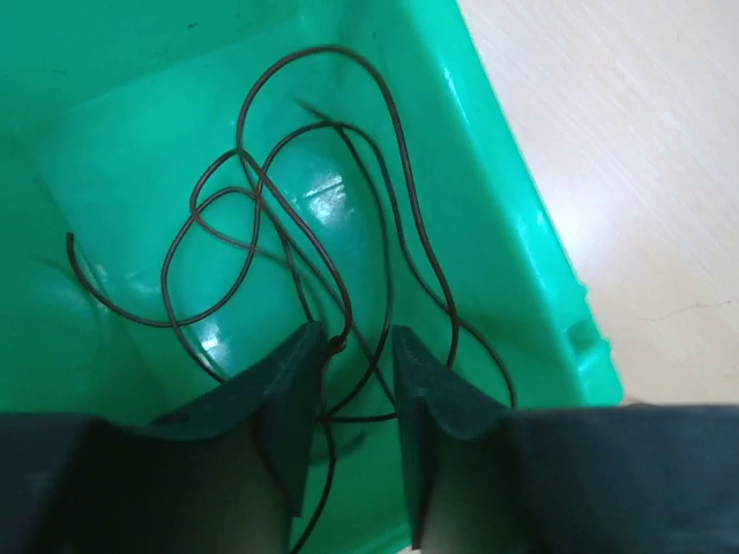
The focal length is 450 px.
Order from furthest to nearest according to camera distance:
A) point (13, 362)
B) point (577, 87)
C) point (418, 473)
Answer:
1. point (577, 87)
2. point (13, 362)
3. point (418, 473)

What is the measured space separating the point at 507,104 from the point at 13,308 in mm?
165

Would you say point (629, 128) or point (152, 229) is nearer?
point (152, 229)

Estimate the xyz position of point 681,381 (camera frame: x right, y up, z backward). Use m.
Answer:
(0.128, -0.041, -0.186)

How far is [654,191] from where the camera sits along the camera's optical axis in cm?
17.8

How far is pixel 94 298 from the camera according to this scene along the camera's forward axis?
13.8 centimetres

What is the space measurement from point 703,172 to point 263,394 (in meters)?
0.193

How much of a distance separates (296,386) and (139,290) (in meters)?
0.073

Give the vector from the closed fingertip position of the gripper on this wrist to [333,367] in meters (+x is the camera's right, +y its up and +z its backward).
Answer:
(-0.008, -0.013, -0.009)

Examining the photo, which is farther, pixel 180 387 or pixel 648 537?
pixel 180 387

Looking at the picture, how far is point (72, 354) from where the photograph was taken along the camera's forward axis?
0.122 m

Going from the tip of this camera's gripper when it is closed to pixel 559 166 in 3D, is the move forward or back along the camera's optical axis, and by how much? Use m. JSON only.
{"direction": "forward", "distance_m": 0.021}

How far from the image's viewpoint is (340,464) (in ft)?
0.526

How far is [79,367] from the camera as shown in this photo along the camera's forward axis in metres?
0.122

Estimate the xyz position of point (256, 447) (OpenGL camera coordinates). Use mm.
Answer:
(-19, -26, -72)

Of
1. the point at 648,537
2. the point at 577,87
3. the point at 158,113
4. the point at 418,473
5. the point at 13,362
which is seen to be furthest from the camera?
the point at 577,87

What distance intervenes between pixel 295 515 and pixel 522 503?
8.6 centimetres

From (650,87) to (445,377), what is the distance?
0.156 m

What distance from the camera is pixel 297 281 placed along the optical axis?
0.154 meters

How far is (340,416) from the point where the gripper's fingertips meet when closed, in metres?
0.033

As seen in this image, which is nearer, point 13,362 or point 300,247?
point 13,362

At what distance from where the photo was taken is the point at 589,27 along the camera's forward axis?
0.556 ft

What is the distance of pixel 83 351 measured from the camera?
0.126 metres

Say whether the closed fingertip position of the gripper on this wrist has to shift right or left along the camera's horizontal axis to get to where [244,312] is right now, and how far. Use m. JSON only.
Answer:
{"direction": "left", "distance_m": 0.037}

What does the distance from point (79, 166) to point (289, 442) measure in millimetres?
109

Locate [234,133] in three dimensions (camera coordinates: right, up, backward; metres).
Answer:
(-0.045, 0.049, -0.147)

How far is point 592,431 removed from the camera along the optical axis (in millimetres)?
34
